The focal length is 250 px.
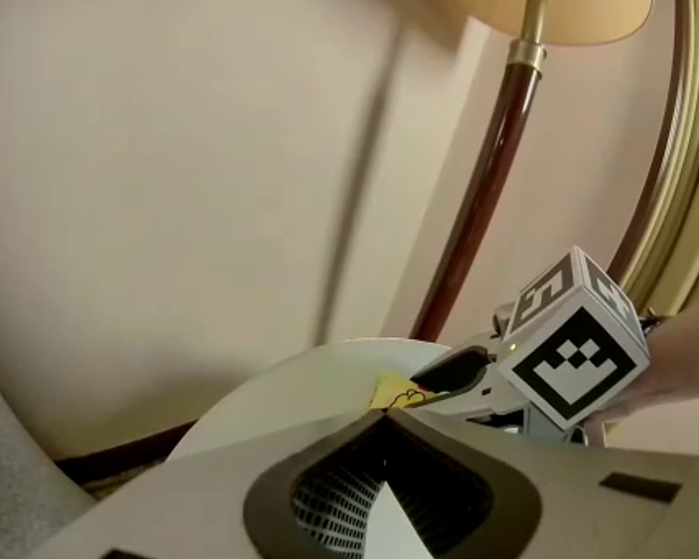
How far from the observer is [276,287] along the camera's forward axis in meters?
0.579

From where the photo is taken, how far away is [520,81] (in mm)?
289

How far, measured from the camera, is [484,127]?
63.0 cm

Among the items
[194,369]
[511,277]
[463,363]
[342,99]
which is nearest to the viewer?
[463,363]

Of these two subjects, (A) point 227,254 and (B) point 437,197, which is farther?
(B) point 437,197

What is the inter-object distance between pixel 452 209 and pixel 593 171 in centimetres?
43.4

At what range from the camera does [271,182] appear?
441mm

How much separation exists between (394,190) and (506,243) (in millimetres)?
366

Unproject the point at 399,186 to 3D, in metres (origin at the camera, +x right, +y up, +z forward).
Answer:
(0.141, 0.274, 0.683)

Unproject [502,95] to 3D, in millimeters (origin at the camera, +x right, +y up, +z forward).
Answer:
(250, 317, 314)

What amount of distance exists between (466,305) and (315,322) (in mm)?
489

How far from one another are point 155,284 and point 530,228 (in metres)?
0.881

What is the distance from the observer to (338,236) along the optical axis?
2.076 ft

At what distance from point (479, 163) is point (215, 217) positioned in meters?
0.465

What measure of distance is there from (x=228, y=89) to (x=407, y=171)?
0.511 metres

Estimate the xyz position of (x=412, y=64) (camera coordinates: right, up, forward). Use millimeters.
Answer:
(138, 524, 476)

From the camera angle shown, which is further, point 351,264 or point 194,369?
point 351,264

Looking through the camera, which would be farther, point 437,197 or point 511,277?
point 437,197

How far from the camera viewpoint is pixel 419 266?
0.868 metres

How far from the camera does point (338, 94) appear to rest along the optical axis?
1.381ft

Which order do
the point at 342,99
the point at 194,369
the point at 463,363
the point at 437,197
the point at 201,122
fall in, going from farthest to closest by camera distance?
the point at 437,197 → the point at 194,369 → the point at 342,99 → the point at 201,122 → the point at 463,363

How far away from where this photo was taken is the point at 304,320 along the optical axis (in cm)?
70.4

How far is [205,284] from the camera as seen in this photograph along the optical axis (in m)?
0.449
